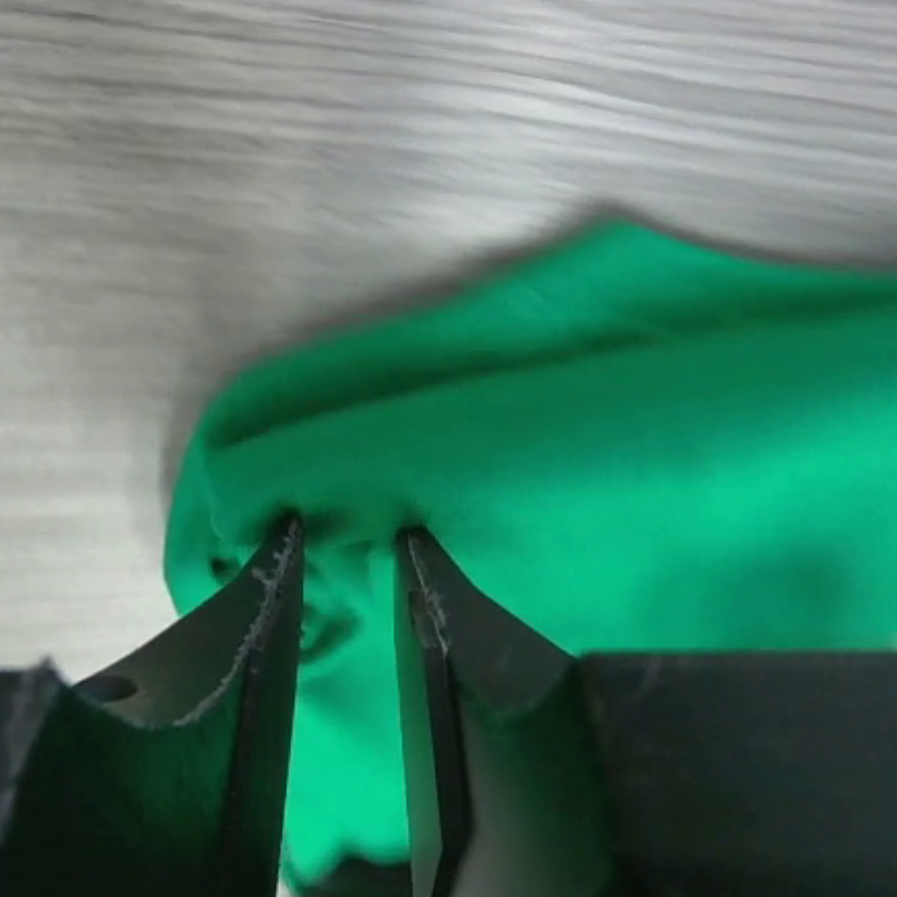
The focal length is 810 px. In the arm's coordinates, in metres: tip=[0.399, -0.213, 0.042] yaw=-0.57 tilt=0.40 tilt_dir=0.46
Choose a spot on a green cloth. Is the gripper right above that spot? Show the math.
Green cloth: pixel (673, 444)
Going straight down, the gripper lands at: (348, 523)
Gap right in the image ≈ 0.065 m
Gap up in the image ≈ 0.010 m
Image right, in the arm's axes = (cos(yaw), sin(yaw)) = (cos(-0.57), sin(-0.57)) = (0.842, -0.540)
Image up, in the arm's axes = (-sin(yaw), cos(yaw)) = (0.540, 0.842)
Move = gap right × image right + gap up × image up = 0.065 × (0.842, -0.540) + 0.010 × (0.540, 0.842) = (0.060, -0.027) m
Goal = tip + move = (0.399, -0.213) + (0.060, -0.027) = (0.459, -0.240) m
Length of the move = √(0.060² + (-0.027)²) = 0.066 m
Lined up (within 0.02 m)? 0.066 ≥ 0.02, so no
